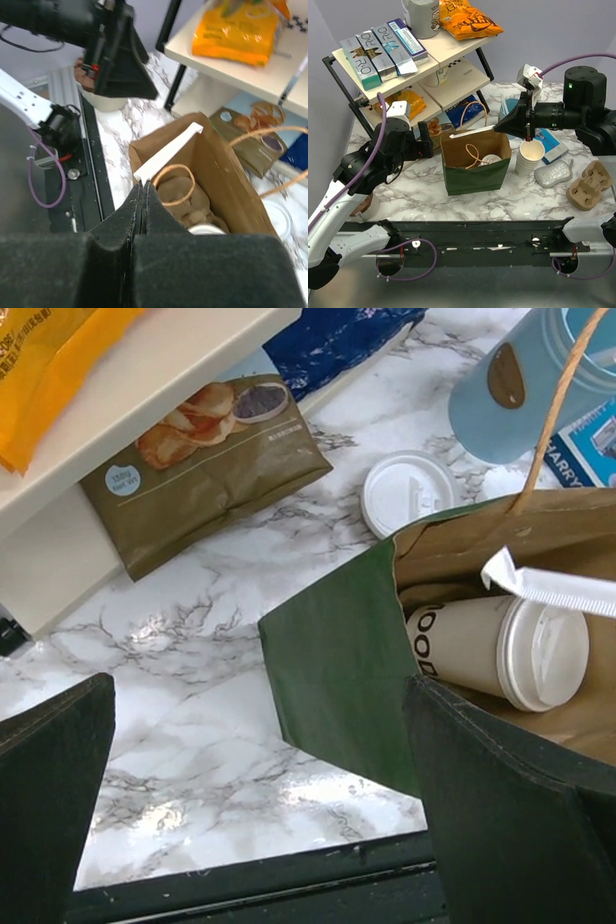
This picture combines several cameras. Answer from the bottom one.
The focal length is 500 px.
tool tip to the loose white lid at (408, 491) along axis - 32 centimeters.
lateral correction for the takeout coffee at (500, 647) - Right.
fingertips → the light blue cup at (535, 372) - 41 centimeters.
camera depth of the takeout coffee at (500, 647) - 34 centimeters.
